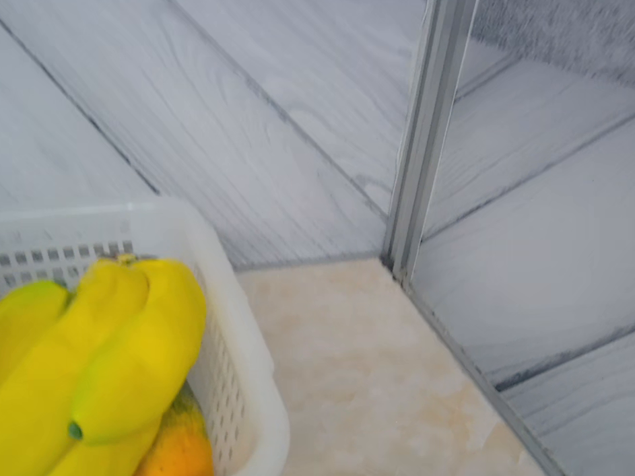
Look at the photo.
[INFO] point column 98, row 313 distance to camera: 19.0 cm
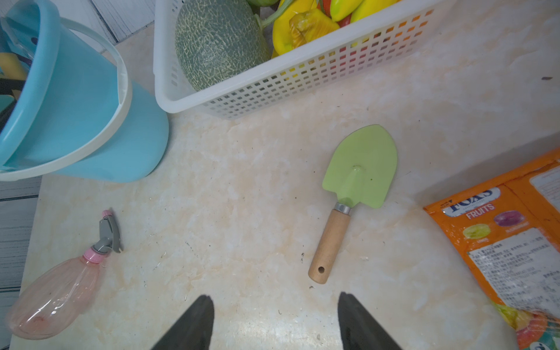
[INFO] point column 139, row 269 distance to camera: 34.2 cm
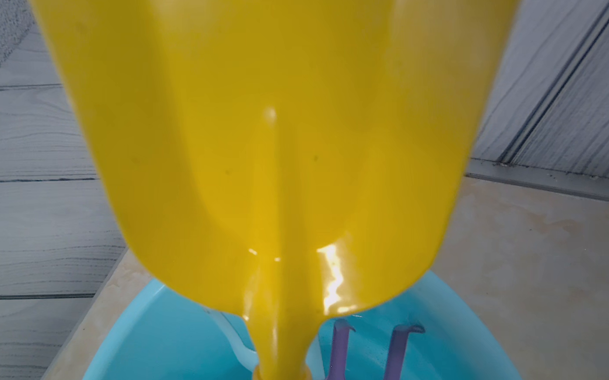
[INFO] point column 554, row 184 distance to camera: 32.3 cm
